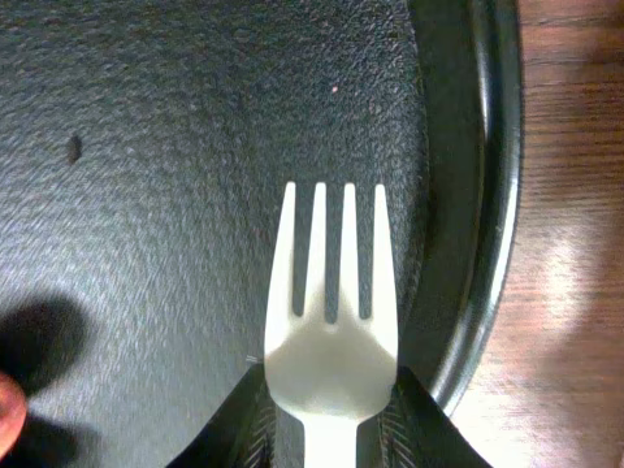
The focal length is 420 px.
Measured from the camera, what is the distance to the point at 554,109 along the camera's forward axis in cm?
10.4

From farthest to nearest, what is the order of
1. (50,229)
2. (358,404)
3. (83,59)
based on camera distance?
(50,229) > (83,59) > (358,404)

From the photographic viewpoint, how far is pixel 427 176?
0.357 ft

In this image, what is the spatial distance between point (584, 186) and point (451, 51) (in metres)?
0.057

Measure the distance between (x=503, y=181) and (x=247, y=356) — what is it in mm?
95

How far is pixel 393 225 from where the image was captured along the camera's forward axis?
11.5 centimetres

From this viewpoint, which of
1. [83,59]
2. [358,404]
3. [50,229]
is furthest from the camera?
[50,229]

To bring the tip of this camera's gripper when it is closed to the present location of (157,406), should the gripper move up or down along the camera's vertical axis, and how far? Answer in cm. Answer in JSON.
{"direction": "down", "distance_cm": 2.7}

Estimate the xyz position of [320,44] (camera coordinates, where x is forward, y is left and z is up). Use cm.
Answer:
(9.6, -0.2, 4.3)

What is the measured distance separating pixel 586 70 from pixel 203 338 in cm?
13.1

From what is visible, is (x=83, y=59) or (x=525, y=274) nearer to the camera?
(x=83, y=59)

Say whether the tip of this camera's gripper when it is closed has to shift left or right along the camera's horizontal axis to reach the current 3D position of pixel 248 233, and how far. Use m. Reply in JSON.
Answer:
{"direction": "left", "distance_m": 0.021}

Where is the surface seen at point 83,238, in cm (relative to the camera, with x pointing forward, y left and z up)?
(12.3, 6.5, -0.1)

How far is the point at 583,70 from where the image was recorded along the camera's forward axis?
0.328 ft

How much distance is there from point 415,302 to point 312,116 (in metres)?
0.061

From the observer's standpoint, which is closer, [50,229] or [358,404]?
[358,404]

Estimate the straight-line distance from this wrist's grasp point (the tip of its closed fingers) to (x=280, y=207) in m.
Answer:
0.048

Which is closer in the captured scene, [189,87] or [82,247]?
[189,87]

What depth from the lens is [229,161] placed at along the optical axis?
0.362 ft

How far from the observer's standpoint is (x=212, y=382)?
0.478 feet

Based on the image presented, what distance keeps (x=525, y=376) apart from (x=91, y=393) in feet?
0.501

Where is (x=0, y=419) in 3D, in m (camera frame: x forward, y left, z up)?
(0.131, 0.094, -0.056)

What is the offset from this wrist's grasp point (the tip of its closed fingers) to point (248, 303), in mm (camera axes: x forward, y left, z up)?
(35, 23, 13)

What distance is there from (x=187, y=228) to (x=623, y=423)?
17.1cm

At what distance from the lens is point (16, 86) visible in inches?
4.10

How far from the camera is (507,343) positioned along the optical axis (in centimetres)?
13.9

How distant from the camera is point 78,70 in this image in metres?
0.102
